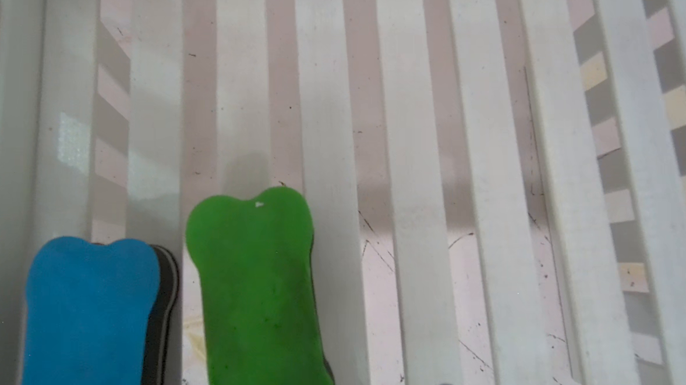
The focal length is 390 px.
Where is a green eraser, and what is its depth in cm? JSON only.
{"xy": [259, 327], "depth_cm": 11.2}
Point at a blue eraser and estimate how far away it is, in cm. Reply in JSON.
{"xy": [82, 374], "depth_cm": 11.0}
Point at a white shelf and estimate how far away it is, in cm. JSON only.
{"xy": [476, 211], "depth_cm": 14.2}
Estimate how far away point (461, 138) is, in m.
0.150
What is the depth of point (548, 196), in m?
0.151
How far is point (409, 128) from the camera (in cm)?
14.5
